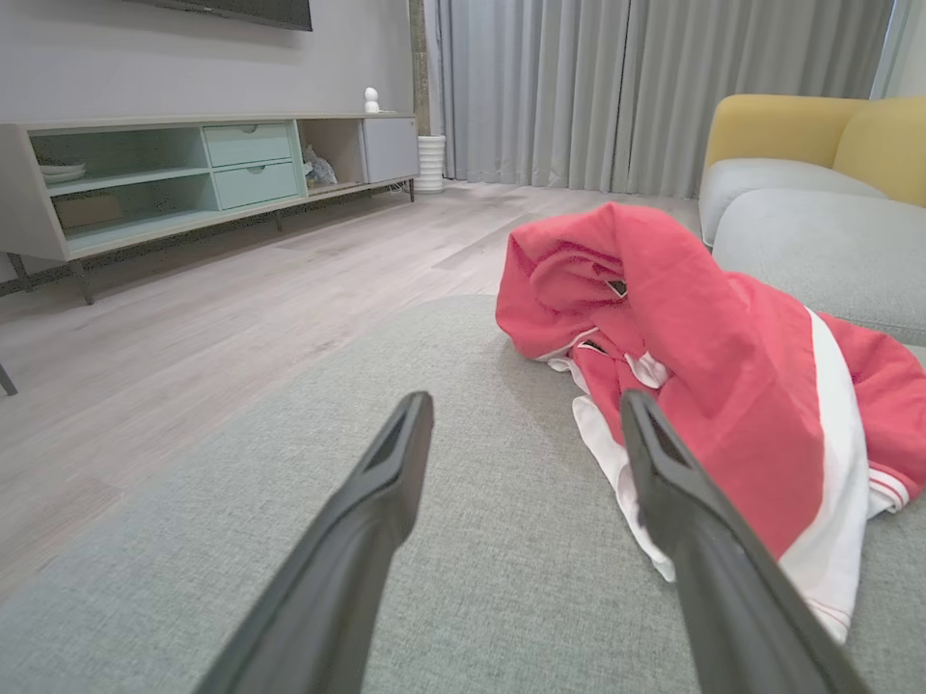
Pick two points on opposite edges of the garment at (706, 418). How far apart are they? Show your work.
Physical span ~ 24.2 cm
Edges: (496, 304), (879, 513)
Span in the image = sqrt((879 - 496)**2 + (513 - 304)**2) = 436 px
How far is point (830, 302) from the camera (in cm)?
59.8
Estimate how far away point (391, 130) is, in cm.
248.5
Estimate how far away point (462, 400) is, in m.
0.31
